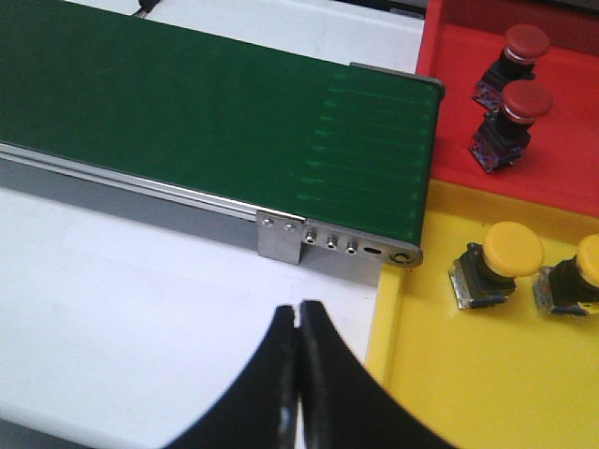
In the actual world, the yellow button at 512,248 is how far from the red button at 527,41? ~19.8 cm
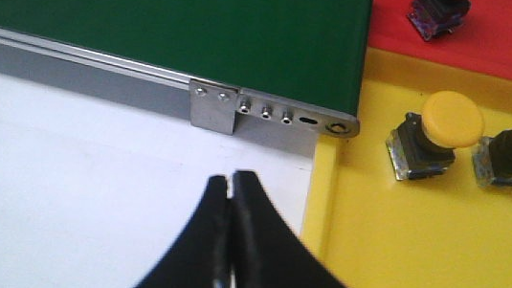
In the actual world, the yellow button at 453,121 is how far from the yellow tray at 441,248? ~9.6 cm
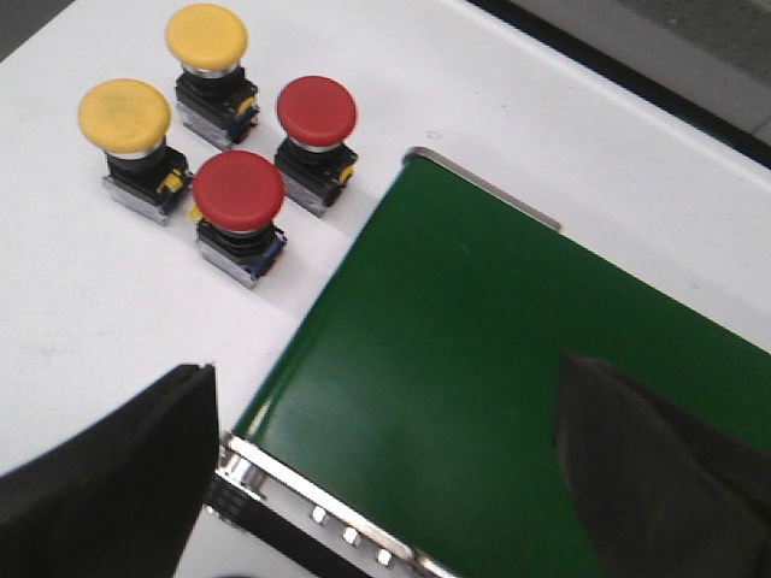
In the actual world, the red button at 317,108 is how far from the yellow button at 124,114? ~8.4 cm
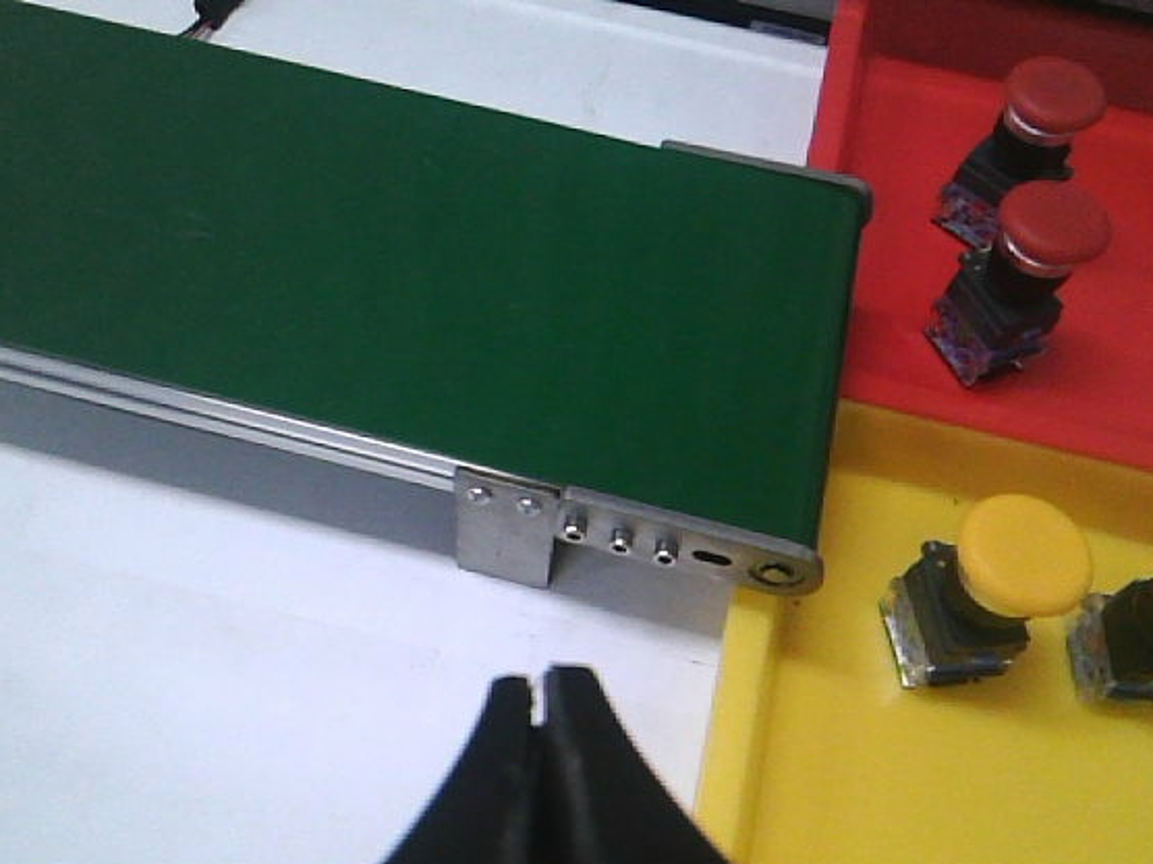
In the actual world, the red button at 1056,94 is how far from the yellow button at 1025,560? ~20.1 cm
